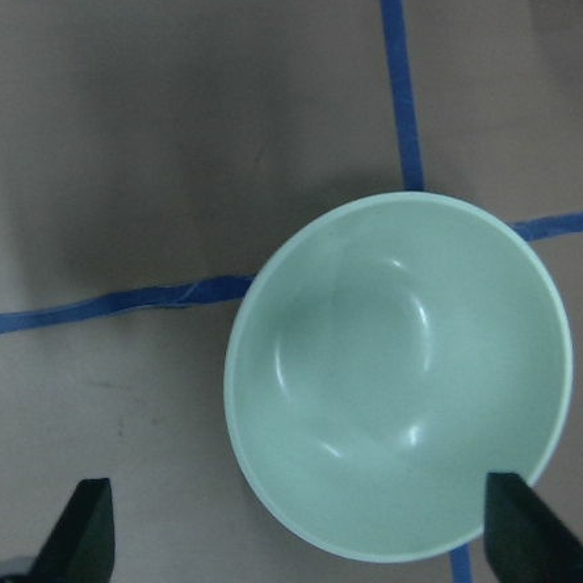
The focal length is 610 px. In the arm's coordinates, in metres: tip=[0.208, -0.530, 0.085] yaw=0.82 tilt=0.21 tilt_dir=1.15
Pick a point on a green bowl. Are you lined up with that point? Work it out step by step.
Green bowl: at (397, 372)
Going straight down, the gripper lands at: (237, 404)
Offset right in the picture ≈ 0.068 m
Offset up in the picture ≈ 0.010 m
Picture right, in the arm's axes = (cos(yaw), sin(yaw)) = (cos(0.82), sin(0.82)) = (0.682, 0.731)
Picture up, in the arm's axes = (-sin(yaw), cos(yaw)) = (-0.731, 0.682)
Move = offset right × picture right + offset up × picture up = 0.068 × (0.682, 0.731) + 0.010 × (-0.731, 0.682) = (0.039, 0.057) m
Goal = tip + move = (0.208, -0.530) + (0.039, 0.057) = (0.247, -0.473) m
Length of the move = √(0.039² + 0.057²) = 0.069 m
Lined up (within 0.02 m)? 0.069 ≥ 0.02, so no
